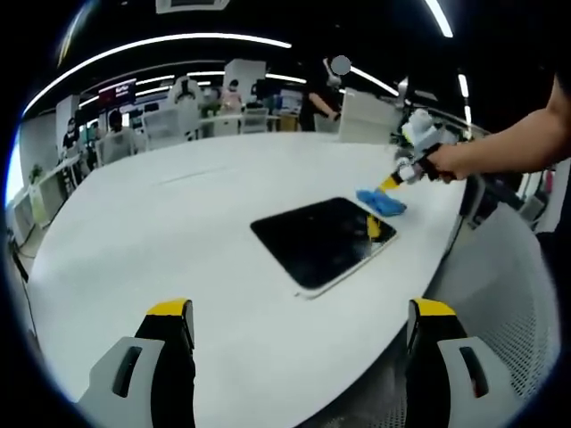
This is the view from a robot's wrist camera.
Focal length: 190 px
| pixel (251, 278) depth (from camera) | 22.0 cm. |
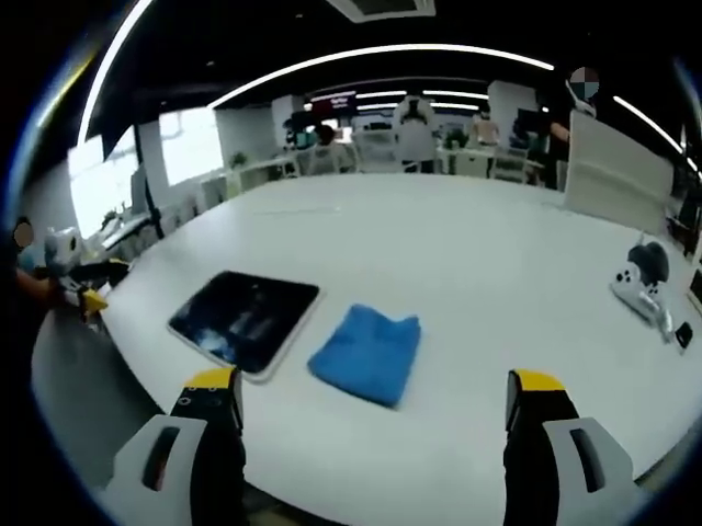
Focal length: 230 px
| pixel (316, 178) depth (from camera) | 116.3 cm. |
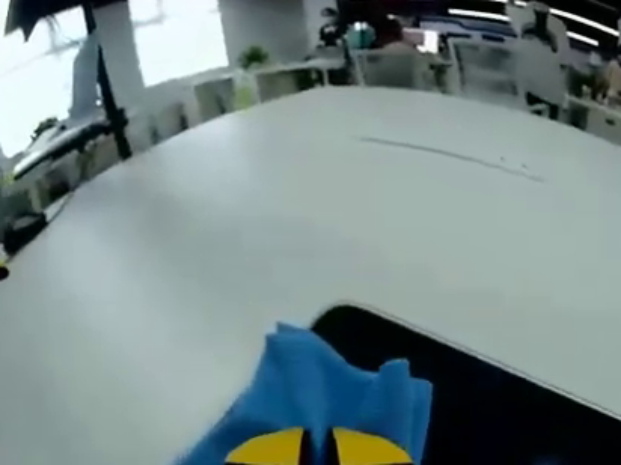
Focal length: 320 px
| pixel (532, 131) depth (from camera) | 55.4 cm. |
